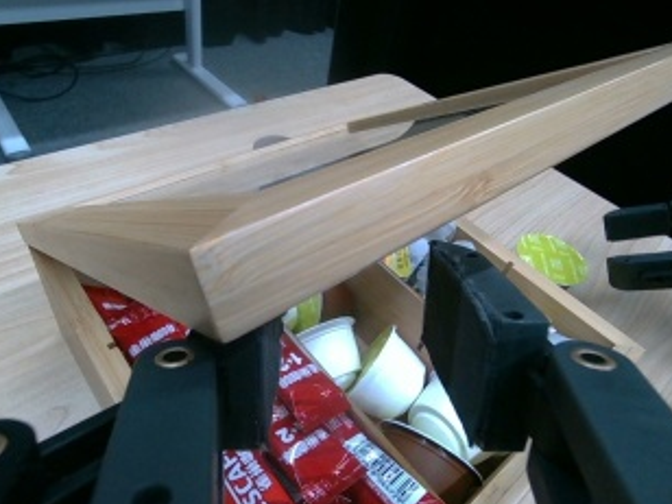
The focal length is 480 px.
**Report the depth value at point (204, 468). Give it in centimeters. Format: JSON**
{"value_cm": 5.0}

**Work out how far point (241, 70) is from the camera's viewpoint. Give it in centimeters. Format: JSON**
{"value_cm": 202.8}

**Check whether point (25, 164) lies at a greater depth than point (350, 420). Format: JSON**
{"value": true}

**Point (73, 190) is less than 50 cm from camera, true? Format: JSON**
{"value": true}

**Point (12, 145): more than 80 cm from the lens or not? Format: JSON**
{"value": true}

